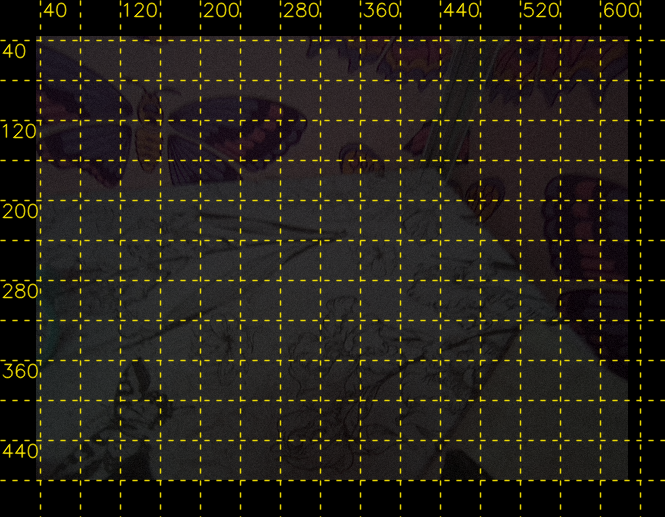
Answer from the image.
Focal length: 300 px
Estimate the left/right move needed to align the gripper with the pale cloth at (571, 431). right by 177mm
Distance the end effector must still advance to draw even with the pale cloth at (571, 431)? around 77mm
